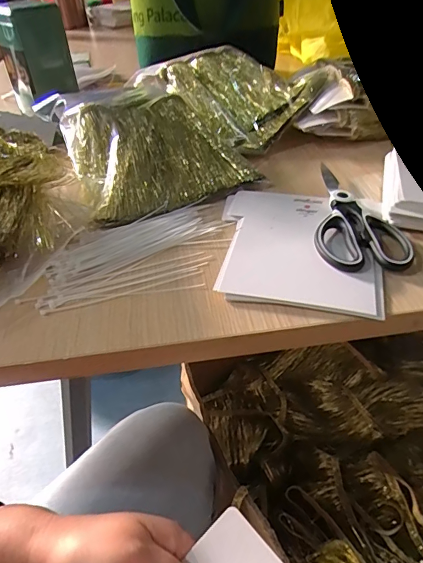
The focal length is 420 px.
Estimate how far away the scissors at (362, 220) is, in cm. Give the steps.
Opposite edges: (321, 175), (414, 256)
Physical size parallel to the image plane ≈ 12.9 cm
Apparent size = √((414 − 321)² + (256 − 175)²) = 123 px
Depth = focal length × physical size / apparent size = 420 × 12.9 / 123 = 44.0 cm
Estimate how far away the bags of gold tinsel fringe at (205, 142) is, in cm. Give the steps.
Opposite edges: (75, 171), (327, 78)
Physical size parallel to the image plane ≈ 36.7 cm
Apparent size = √((327 − 75)² + (171 − 78)²) = 269 px
Depth = focal length × physical size / apparent size = 420 × 36.7 / 269 = 57.3 cm
